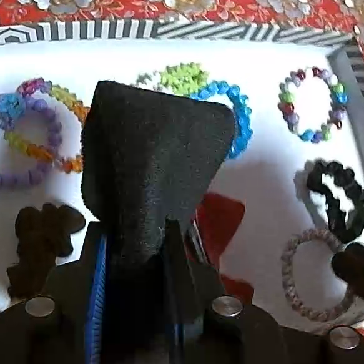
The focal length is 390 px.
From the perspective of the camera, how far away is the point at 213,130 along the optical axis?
14.3 centimetres

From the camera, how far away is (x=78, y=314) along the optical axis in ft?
0.264

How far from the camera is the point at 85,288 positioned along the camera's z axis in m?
0.088

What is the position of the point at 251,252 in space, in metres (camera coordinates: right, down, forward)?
(0.049, 0.050, 0.263)

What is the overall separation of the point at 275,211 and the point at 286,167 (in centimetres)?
3.6

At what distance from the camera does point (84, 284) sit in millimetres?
89

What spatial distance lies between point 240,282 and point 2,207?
16.4 cm

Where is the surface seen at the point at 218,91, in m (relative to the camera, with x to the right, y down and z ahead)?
(0.028, -0.068, 0.286)

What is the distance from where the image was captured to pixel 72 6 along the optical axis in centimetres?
27.8

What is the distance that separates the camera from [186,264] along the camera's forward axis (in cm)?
10.2

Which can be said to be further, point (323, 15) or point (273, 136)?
point (323, 15)

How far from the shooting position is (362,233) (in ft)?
0.955

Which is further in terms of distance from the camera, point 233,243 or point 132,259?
point 233,243

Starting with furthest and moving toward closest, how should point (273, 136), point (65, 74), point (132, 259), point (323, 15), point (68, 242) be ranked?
point (323, 15) > point (273, 136) > point (65, 74) > point (68, 242) > point (132, 259)

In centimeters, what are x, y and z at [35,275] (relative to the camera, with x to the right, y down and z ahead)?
(-8.3, 5.6, 20.8)

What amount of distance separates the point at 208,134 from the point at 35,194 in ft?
0.466

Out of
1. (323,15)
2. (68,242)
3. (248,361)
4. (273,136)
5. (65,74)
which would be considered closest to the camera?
(248,361)

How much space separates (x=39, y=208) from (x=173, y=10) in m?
0.195

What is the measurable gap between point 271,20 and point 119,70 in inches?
6.22

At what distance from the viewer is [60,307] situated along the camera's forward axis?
0.081m

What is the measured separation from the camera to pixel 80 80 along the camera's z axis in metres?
0.260

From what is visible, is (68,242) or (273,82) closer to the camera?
(68,242)
